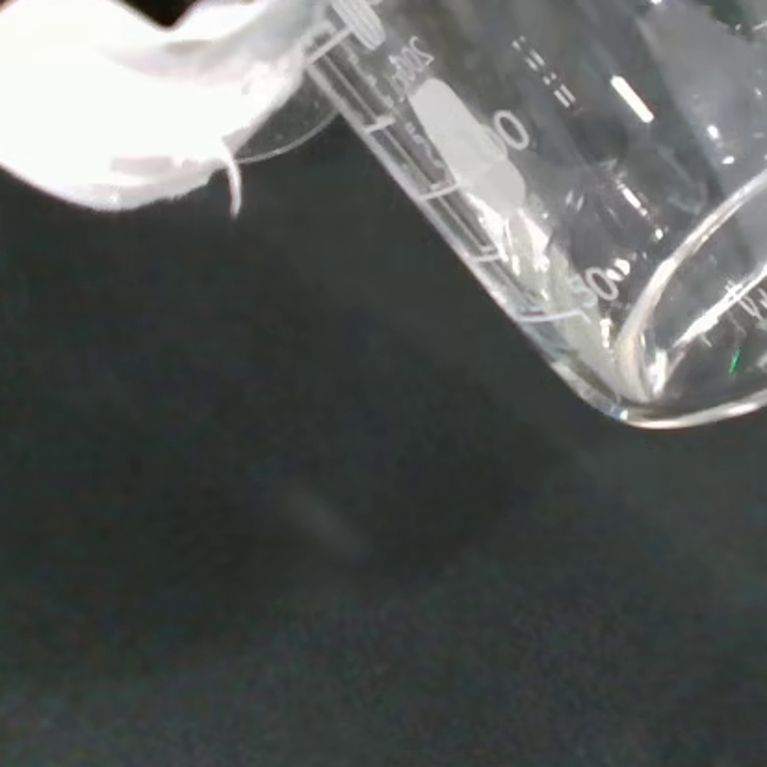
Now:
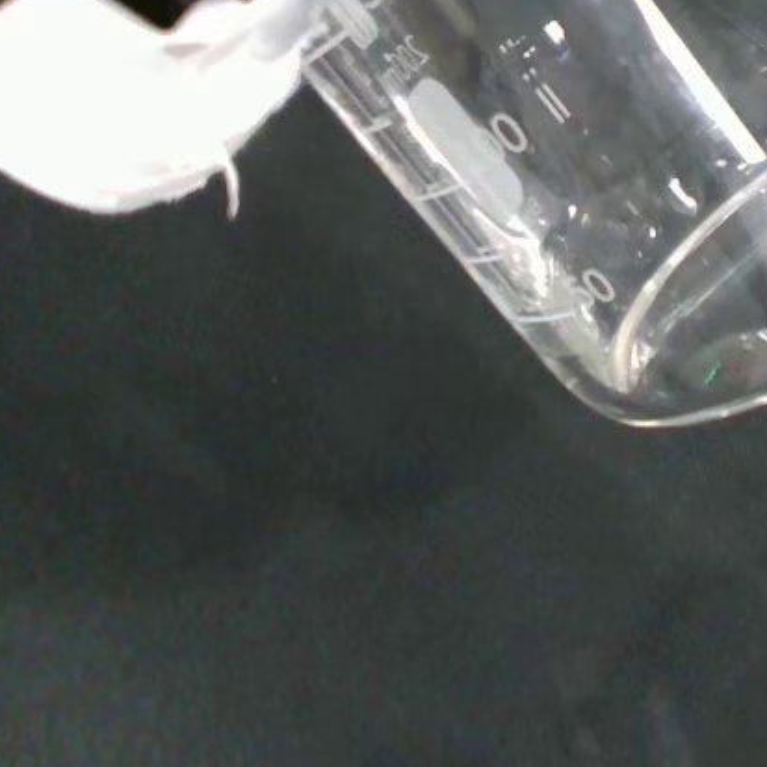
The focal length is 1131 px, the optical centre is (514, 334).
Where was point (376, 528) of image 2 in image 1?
[390, 592]
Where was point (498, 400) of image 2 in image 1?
[517, 445]
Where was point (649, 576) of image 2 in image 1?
[704, 633]
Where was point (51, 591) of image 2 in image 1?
[47, 676]
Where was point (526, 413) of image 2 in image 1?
[549, 457]
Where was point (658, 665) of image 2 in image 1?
[724, 737]
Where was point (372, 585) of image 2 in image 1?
[389, 656]
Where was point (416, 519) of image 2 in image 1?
[434, 580]
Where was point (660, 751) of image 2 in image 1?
out of view
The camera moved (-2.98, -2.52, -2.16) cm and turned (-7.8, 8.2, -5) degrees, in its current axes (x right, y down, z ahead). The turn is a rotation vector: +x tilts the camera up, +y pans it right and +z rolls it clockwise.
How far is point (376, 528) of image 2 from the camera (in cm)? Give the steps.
Same point in image 1: (390, 592)
Lens distortion: small
Corrected for the turn = (390, 592) rotated by (7.8, -8.2, 5) degrees = (211, 420)
Shift in x = 211 - 376 = -165 px
Pixels from centre = 211 - 514 = -303 px
Depth = (focal length * move right - pixels from centre * move ahead) / shift = (1131 * (-2.98) - (-303) * (-2.16)) / (-165) = (-3370.38 - 654.48) / (-165) = -4024.86 / (-165) = 24.4 cm
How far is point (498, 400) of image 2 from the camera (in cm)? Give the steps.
Same point in image 1: (517, 445)
Lens distortion: small
Corrected for the turn = (517, 445) rotated by (7.8, -8.2, 5) degrees = (351, 284)
Shift in x = 351 - 498 = -147 px
Pixels from centre = 351 - 514 = -163 px
Depth = (focal length * move right - pixels from centre * move ahead) / shift = (1131 * (-2.98) - (-163) * (-2.16)) / (-147) = (-3370.38 - 352.08) / (-147) = -3722.46 / (-147) = 25.3 cm
